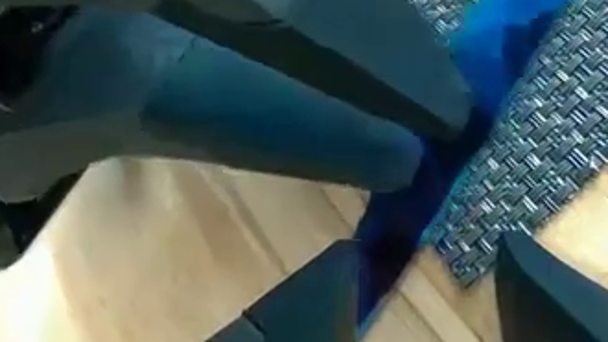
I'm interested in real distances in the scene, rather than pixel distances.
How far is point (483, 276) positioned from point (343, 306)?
0.122 ft

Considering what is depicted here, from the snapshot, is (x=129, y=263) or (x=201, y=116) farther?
(x=129, y=263)

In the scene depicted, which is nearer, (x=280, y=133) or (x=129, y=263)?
(x=280, y=133)

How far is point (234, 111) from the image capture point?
114 mm

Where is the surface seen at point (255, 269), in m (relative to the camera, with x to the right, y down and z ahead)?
(-0.011, 0.024, 0.149)

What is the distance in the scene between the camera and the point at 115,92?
114 mm

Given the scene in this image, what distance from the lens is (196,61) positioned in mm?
118

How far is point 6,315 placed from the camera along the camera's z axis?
223 mm

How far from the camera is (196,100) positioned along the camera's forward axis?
0.376ft

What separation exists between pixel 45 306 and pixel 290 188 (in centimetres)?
10.8

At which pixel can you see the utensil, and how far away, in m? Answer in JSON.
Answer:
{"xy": [389, 256], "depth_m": 0.121}

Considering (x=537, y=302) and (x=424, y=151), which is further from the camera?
(x=424, y=151)

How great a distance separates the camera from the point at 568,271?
0.278 feet

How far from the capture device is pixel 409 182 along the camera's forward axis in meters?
0.117

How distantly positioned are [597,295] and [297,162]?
5.9 cm

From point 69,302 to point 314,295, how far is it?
0.142 meters

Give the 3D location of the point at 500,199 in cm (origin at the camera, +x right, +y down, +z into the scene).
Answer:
(3.7, 0.5, 10.9)

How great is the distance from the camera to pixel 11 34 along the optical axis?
118 mm
